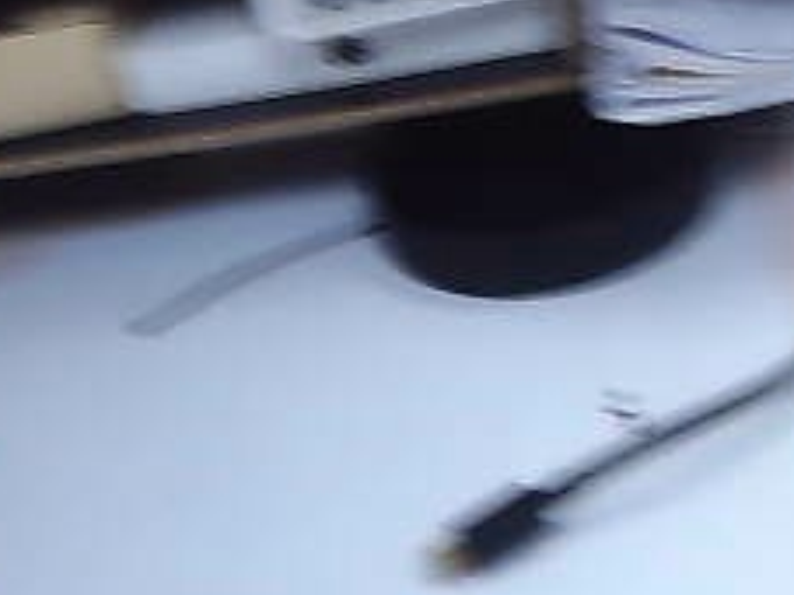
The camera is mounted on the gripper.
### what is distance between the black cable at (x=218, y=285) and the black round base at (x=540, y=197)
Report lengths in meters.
0.100

